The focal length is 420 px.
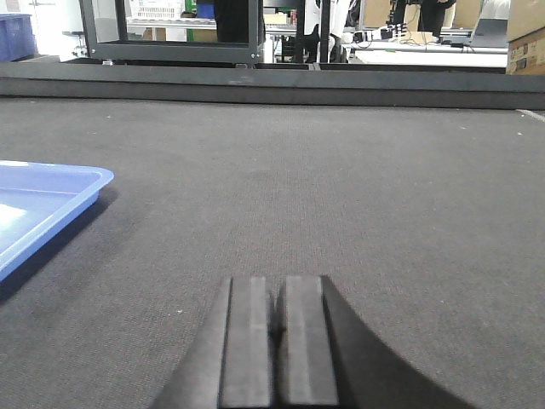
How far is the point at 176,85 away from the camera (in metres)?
0.993

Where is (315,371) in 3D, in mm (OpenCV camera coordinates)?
(8, 34, 79)

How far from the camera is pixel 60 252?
1.330 feet

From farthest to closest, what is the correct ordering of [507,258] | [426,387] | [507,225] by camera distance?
[507,225] > [507,258] > [426,387]

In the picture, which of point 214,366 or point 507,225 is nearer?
point 214,366

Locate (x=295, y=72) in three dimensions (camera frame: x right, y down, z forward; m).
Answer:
(0.052, -0.267, 0.955)

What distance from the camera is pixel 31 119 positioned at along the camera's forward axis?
840 mm

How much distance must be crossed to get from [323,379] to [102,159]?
627 millimetres

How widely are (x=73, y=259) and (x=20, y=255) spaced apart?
4.3 centimetres

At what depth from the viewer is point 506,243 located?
17.12 inches

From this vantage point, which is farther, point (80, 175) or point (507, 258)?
point (80, 175)

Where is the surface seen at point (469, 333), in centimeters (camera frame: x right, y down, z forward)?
(14.7, 10.7, 31.7)

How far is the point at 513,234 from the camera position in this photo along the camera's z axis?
1.480 feet

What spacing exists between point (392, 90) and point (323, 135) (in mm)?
284

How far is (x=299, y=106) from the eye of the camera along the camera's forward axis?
970 millimetres

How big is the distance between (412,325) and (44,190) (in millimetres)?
449

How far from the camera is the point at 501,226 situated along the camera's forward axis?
1.536 feet

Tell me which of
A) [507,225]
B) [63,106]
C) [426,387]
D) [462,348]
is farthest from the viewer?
[63,106]

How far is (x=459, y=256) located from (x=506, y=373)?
14.2 centimetres

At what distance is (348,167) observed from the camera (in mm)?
626

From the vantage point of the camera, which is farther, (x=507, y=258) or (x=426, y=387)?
(x=507, y=258)

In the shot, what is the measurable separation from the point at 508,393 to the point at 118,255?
0.331 metres

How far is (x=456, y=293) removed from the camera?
36.0 centimetres
